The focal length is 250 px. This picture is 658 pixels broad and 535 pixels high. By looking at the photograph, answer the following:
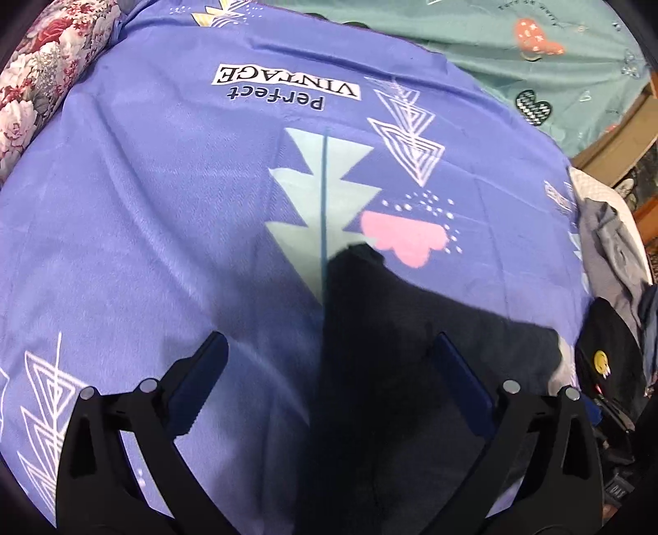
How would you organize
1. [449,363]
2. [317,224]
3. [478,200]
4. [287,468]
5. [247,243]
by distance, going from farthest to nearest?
[478,200]
[317,224]
[247,243]
[287,468]
[449,363]

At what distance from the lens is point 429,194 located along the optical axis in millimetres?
243

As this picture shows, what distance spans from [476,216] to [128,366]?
1.157 ft

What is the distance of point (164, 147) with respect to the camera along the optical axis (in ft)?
0.56

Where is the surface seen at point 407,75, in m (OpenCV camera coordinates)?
(0.121, -0.286, 0.297)

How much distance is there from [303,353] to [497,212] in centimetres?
29.2

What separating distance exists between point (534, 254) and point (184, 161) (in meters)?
0.44

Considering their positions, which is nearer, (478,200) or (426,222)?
(426,222)

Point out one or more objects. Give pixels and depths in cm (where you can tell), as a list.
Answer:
- teal sheet (514, 54)
- pants (411, 321): 11.1 cm
- floral pillow (37, 82)

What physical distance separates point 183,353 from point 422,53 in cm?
55.2

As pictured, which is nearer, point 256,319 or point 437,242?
point 256,319

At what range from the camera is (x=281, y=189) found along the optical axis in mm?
193

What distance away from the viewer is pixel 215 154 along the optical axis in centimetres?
18.5

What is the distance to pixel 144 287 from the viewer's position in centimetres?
13.8

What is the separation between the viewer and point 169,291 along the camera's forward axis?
14.2 centimetres

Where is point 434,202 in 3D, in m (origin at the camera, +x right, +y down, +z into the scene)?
(0.110, -0.062, 0.241)

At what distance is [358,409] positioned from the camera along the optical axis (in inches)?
3.94

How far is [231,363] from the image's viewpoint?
5.43 inches
